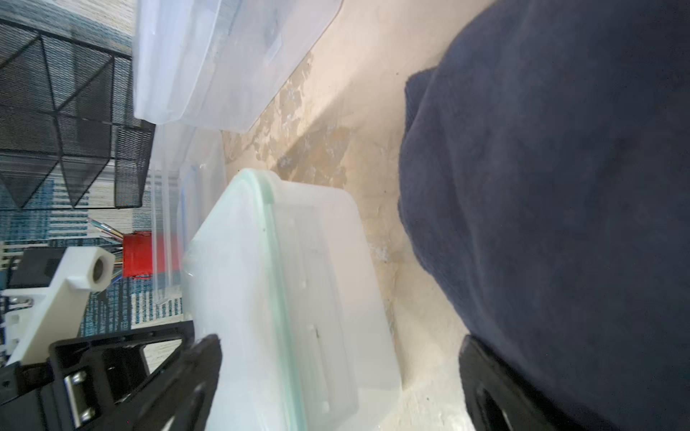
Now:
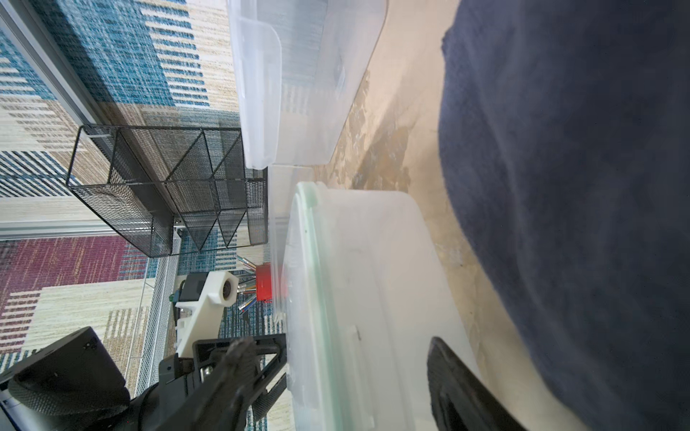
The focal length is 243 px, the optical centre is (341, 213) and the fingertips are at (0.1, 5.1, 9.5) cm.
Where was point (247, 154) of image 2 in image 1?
[140, 101]
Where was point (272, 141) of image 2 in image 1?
[183, 95]
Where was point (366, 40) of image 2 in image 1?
[314, 20]
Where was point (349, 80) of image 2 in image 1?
[285, 52]
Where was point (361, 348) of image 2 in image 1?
[319, 344]
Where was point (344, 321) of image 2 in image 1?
[303, 321]
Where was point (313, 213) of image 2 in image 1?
[272, 211]
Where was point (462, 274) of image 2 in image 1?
[385, 269]
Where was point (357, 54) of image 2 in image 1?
[300, 29]
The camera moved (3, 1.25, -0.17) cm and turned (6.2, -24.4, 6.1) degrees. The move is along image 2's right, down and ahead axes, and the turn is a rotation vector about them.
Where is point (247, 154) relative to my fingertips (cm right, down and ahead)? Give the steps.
In image 1: (140, 101)
Lens distortion: small
Without the rotation = (140, 101) rotated by (-6.2, 24.4, -6.1) degrees = (272, 163)
Parallax in x = 272 - 247 = 25 px
Pixels from centre = 272 - 341 = -69 px
Depth = (focal length * move right - pixels from centre * move ahead) / parallax = (243 * 3 - (-69) * (-0.17)) / 25 = (729 - 11.73) / 25 = 717.27 / 25 = 28.7 cm
Right of the camera: about -11.1 cm
Down from the camera: about -6.5 cm
From the fingertips = (right, down, depth) - fingertips = (-11.1, -6.5, 28.7) - (0.1, 5.1, 9.5) = (-11.2, -11.6, 19.2) cm
Would closing now pinch that exact spot? no
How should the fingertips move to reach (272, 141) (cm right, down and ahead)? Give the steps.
In image 1: (183, 95)
Lens distortion: small
Without the rotation = (183, 95) rotated by (-6.2, 24.4, -6.1) degrees = (299, 151)
Parallax in x = 299 - 272 = 27 px
Pixels from centre = 299 - 341 = -42 px
Depth = (focal length * move right - pixels from centre * move ahead) / parallax = (243 * 3 - (-42) * (-0.17)) / 27 = (729 - 7.14) / 27 = 721.86 / 27 = 26.7 cm
Right of the camera: about -7.5 cm
Down from the camera: about -7.4 cm
From the fingertips = (right, down, depth) - fingertips = (-7.5, -7.4, 26.7) - (0.1, 5.1, 9.5) = (-7.6, -12.5, 17.2) cm
Would closing now pinch that exact spot? no
